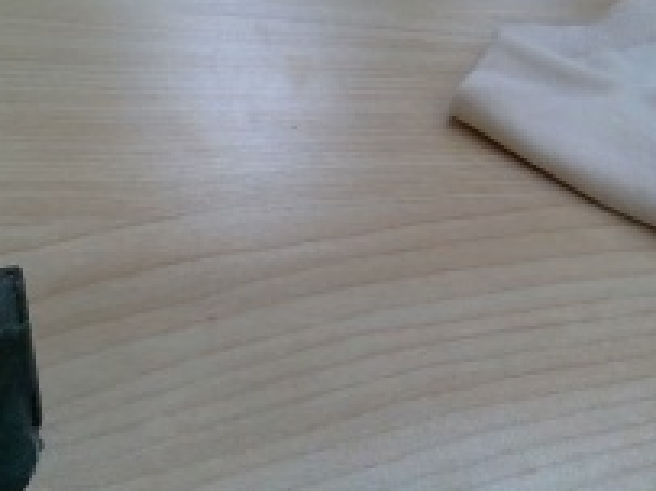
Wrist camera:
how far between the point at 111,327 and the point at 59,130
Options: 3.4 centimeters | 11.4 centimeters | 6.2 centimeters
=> 6.2 centimeters
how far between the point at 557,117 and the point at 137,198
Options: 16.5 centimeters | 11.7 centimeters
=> 11.7 centimeters
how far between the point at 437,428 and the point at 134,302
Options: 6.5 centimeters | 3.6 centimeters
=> 6.5 centimeters
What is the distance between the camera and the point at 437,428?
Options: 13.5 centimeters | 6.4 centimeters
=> 13.5 centimeters
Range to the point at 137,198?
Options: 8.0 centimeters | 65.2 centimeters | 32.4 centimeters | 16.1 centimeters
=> 16.1 centimeters
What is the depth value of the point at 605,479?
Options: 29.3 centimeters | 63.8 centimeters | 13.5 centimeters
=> 13.5 centimeters
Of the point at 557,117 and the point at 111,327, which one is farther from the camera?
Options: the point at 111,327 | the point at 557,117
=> the point at 557,117
